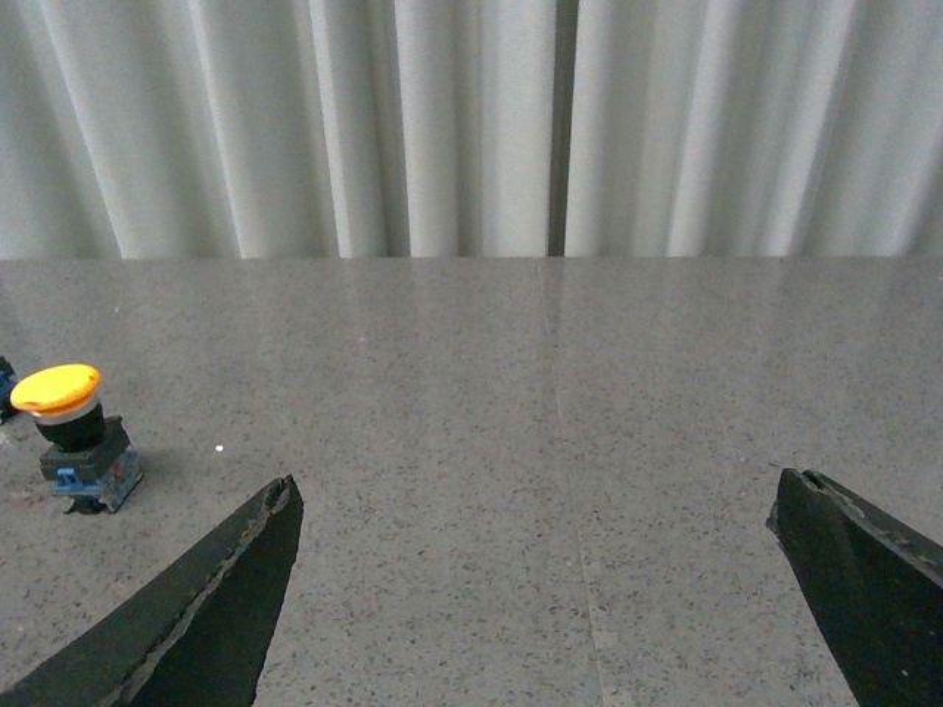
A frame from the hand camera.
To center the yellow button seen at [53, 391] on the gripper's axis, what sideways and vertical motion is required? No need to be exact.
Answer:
Left 22 cm and down 9 cm
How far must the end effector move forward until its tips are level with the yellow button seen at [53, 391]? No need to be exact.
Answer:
17 cm
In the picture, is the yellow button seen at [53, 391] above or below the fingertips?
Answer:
Above
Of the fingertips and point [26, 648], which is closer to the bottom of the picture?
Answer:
Point [26, 648]
